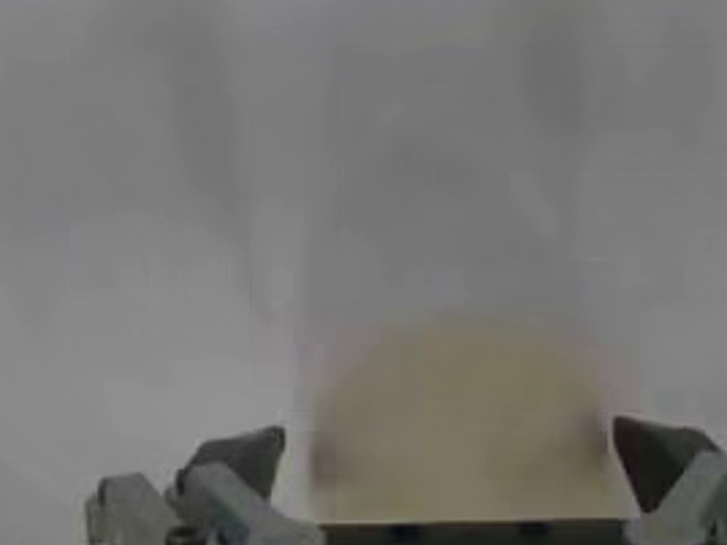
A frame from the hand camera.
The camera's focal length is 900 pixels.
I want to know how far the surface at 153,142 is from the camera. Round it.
The z-distance from the camera to the surface at 153,142 is 0.25 m.

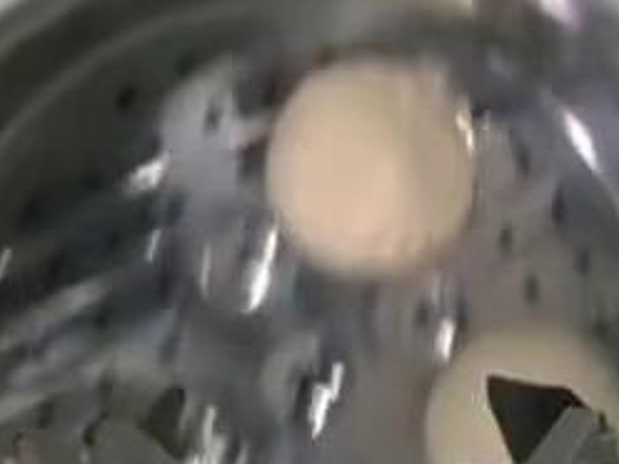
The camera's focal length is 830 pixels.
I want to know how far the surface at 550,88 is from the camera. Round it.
The z-distance from the camera to the surface at 550,88 is 0.29 m.

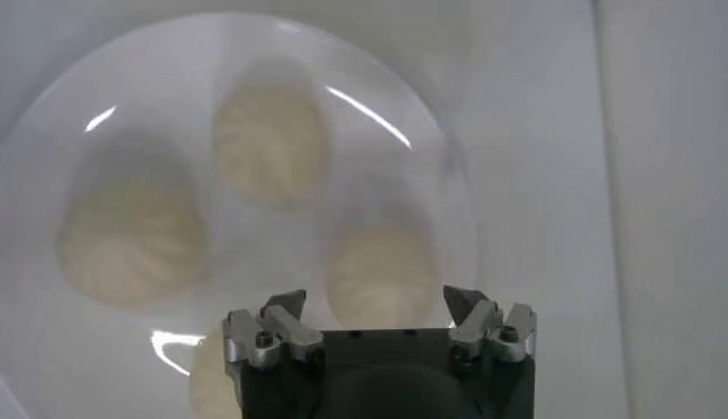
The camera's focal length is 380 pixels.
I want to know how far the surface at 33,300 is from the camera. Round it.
The z-distance from the camera to the surface at 33,300 is 0.22 m.

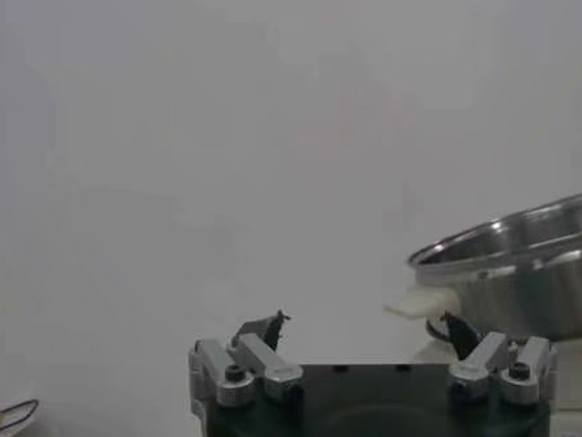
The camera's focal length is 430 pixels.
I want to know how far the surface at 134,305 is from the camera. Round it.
The z-distance from the camera to the surface at 134,305 is 0.69 m.

